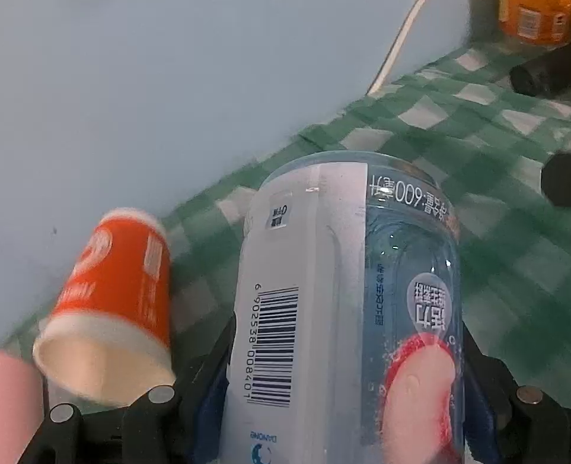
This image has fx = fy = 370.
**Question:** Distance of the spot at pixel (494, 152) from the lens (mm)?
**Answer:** 242

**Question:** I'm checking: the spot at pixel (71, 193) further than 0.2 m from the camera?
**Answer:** Yep.

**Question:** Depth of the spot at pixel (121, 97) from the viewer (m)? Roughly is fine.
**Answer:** 0.23

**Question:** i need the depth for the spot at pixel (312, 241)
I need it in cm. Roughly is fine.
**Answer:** 9

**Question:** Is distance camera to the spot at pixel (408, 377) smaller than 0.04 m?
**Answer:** Nope.

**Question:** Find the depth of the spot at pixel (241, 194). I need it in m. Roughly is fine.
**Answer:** 0.29

